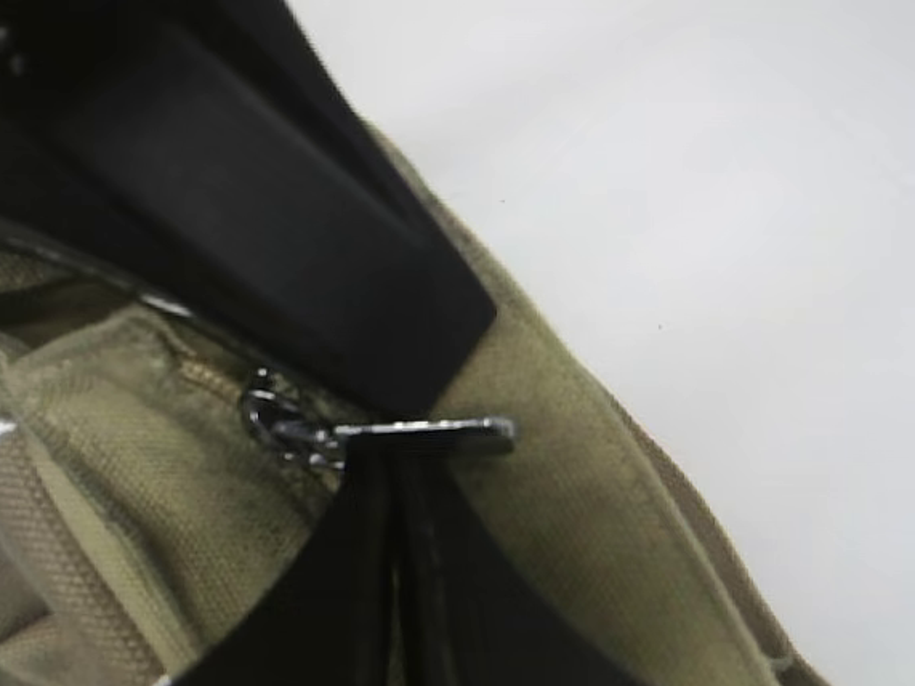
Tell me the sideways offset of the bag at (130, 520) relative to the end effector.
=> 0.041 m left
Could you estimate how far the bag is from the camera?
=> 0.121 m
